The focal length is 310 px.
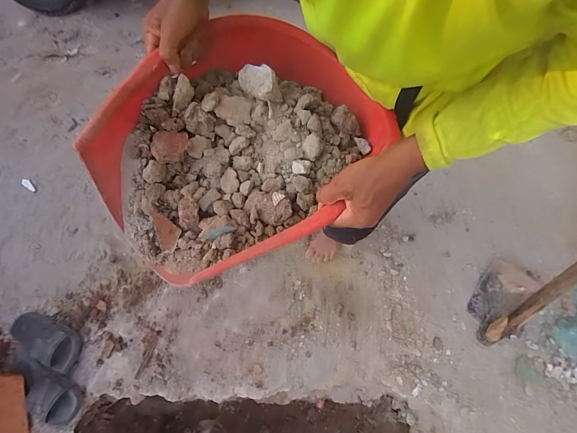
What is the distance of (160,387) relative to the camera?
0.940 m

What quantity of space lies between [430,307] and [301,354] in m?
0.446

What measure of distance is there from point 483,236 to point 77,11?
78.75 inches

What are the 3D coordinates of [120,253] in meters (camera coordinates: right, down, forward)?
(-0.601, 0.132, 1.087)

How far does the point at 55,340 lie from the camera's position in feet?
3.004

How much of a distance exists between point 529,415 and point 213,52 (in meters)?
1.219

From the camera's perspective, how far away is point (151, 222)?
44.7cm

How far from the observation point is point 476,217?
3.682 ft

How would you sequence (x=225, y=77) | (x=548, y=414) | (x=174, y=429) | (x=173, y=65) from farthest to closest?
(x=174, y=429), (x=548, y=414), (x=225, y=77), (x=173, y=65)

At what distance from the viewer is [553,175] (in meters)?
1.160

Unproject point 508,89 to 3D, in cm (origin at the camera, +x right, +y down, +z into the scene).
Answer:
(20.3, -11.8, 28.6)

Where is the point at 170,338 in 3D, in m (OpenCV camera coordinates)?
(-0.379, 0.388, 0.983)

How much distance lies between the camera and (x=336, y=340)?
101.4 centimetres

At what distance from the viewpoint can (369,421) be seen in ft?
3.977

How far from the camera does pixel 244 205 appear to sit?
1.475 feet

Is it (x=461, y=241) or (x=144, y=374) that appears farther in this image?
(x=461, y=241)

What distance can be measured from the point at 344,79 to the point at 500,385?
0.994m

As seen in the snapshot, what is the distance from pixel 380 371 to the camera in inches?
38.75

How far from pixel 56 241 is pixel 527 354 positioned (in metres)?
1.597

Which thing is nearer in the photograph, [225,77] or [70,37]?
[225,77]

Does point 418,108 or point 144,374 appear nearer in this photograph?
point 418,108

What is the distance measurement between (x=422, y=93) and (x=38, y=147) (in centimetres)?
145.8

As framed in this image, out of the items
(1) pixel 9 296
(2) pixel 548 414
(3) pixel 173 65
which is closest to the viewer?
(3) pixel 173 65
